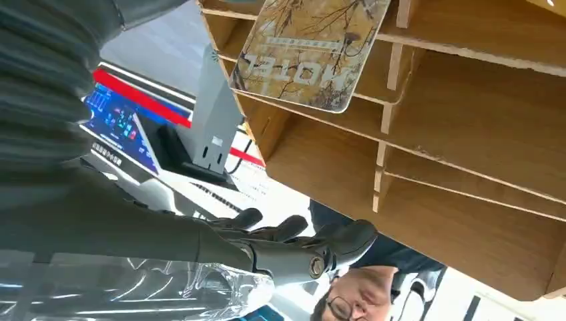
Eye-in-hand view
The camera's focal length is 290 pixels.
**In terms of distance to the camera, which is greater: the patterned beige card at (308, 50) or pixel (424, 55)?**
Pixel (424, 55)

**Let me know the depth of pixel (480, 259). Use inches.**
Roughly 6.7 inches

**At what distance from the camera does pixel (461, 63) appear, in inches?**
Roughly 5.3 inches

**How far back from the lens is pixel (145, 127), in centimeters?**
Roughly 114.6 centimeters

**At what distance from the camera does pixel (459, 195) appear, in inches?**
Roughly 7.3 inches

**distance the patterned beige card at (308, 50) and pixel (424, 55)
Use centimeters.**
Roughly 6.6 centimeters

